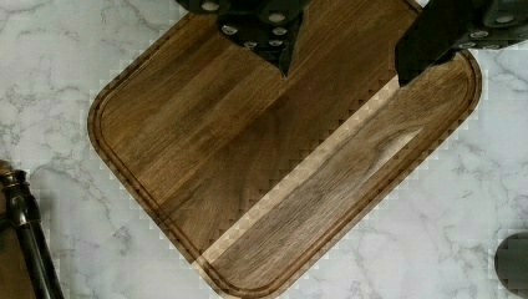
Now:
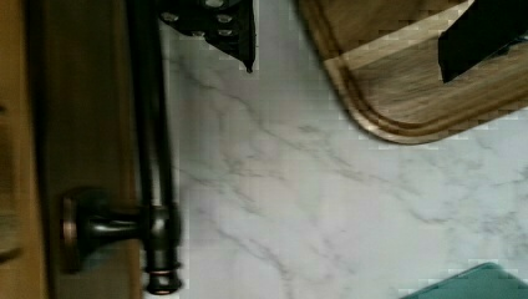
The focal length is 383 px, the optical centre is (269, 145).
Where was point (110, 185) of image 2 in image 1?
out of view
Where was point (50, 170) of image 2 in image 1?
out of view
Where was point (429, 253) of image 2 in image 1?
out of view
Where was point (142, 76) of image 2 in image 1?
out of view
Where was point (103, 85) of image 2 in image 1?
out of view
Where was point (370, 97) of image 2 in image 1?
[229, 278]
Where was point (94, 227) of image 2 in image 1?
out of view
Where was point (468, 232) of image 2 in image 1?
out of view
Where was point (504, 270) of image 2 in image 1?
out of view
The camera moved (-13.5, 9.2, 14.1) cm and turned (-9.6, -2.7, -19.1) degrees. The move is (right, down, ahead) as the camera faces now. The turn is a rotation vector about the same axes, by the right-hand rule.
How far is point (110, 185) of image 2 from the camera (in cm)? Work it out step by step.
In image 1: out of view, so can't triangulate
Depth ≈ 28.8 cm
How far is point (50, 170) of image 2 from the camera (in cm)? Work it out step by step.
In image 1: out of view, so can't triangulate
Depth ≈ 21.8 cm
